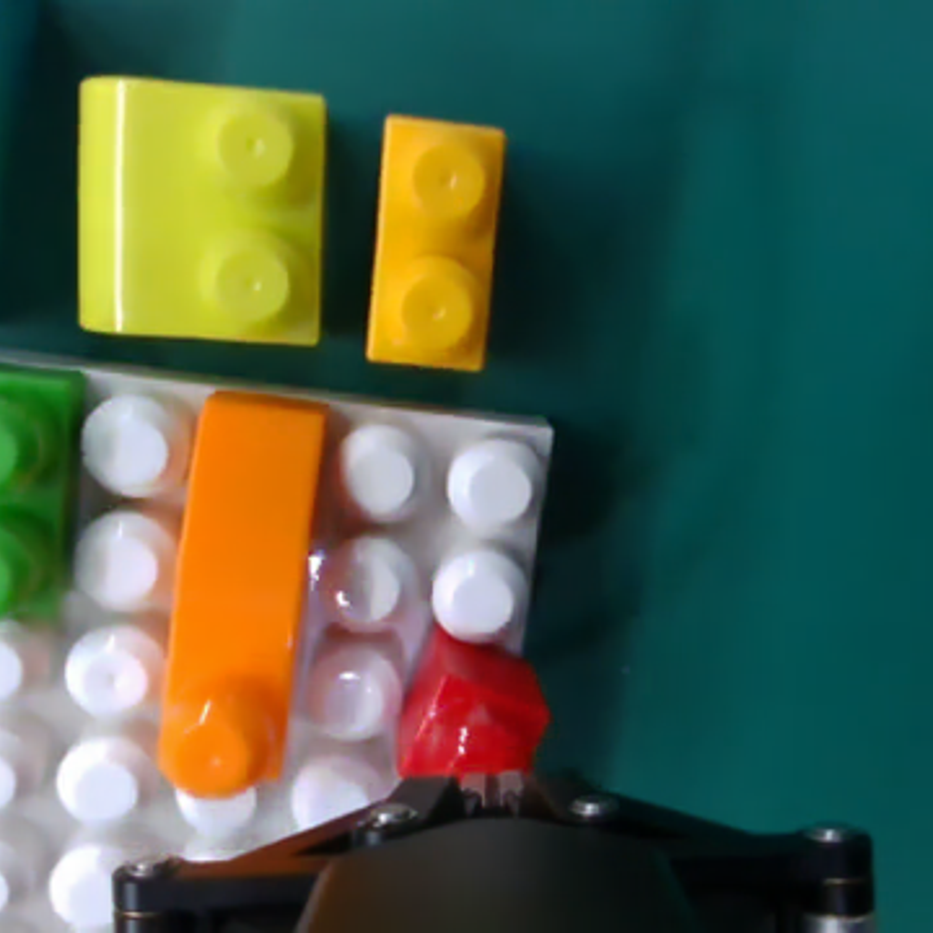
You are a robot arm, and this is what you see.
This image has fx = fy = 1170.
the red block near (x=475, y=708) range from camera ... 0.31 metres
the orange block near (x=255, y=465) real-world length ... 0.10 metres
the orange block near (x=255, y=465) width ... 0.03 metres
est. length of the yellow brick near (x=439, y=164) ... 0.06 metres
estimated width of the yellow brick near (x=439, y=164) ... 0.03 metres
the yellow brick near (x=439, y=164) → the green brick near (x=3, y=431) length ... 0.12 metres
